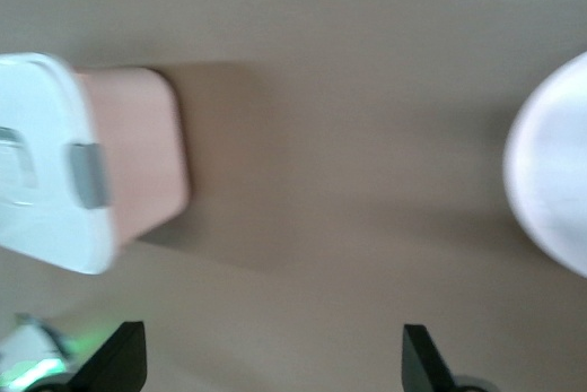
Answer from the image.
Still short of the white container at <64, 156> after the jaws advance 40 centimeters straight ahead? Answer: no
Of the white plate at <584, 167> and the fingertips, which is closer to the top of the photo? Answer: the white plate at <584, 167>
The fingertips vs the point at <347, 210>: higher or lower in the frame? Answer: lower
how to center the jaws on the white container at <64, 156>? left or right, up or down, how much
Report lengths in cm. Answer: 23 centimeters left and 5 centimeters up
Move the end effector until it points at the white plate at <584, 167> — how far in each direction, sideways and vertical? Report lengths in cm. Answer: 22 centimeters right and 5 centimeters up
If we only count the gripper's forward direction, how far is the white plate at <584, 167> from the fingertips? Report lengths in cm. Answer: 16 centimeters
